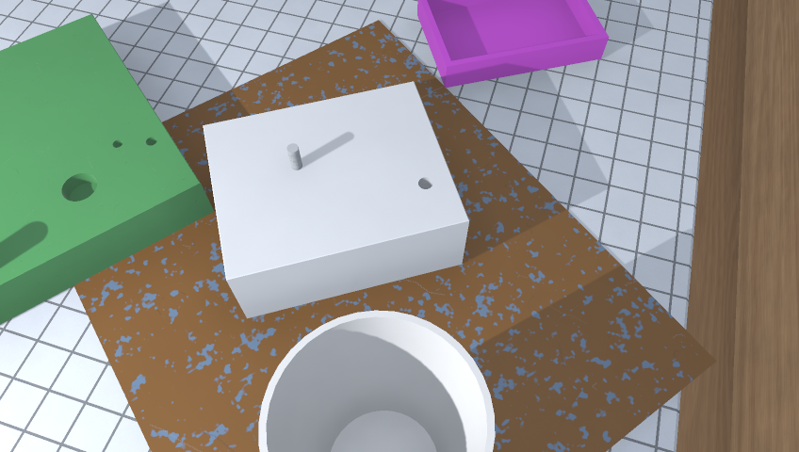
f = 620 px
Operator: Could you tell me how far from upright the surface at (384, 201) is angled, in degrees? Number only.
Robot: 90
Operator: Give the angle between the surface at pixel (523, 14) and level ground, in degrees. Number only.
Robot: 0
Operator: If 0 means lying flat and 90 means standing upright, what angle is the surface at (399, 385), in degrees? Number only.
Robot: 82
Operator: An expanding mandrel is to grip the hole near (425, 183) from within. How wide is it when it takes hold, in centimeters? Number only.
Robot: 0.8
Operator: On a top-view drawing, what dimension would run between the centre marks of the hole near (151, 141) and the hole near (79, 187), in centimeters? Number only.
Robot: 5.1
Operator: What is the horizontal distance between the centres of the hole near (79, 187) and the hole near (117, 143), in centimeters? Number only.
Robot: 3.7
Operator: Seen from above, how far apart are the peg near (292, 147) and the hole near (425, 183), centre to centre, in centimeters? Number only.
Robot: 7.6
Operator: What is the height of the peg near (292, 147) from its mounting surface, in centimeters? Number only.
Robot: 1.7
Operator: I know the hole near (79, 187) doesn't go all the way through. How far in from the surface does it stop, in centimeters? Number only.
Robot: 1.0
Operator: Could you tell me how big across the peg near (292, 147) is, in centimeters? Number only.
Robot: 0.7
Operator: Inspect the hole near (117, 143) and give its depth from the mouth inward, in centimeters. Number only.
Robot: 0.5
